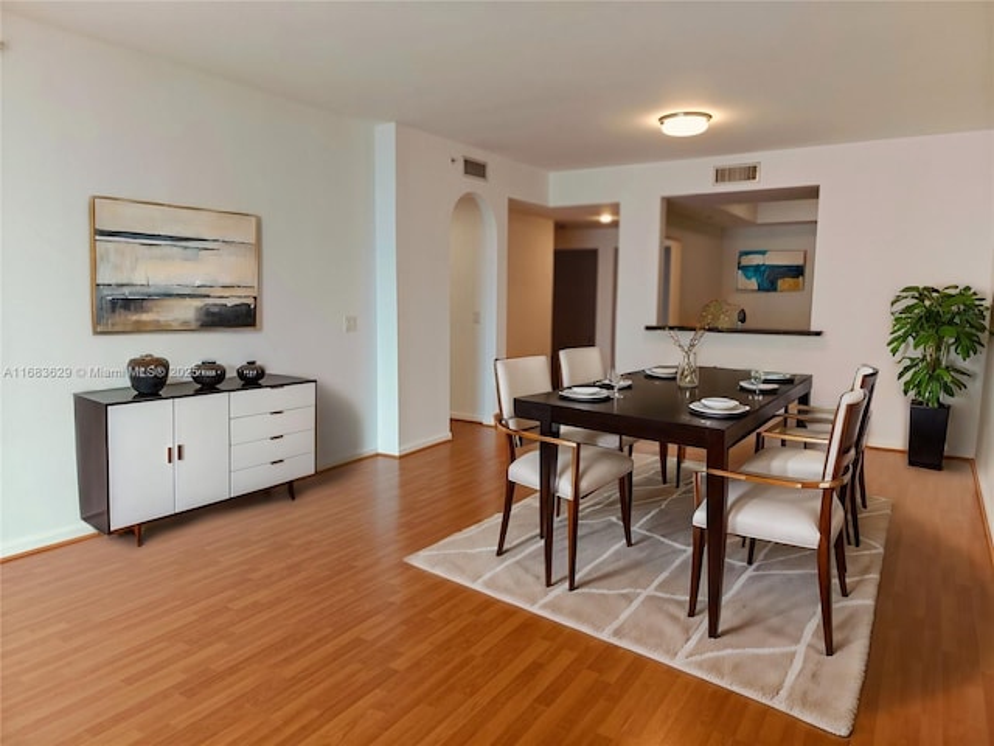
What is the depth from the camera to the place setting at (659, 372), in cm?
410.5
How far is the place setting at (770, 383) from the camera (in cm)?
363.4
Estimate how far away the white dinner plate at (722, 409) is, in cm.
276.0
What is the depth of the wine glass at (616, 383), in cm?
344.1
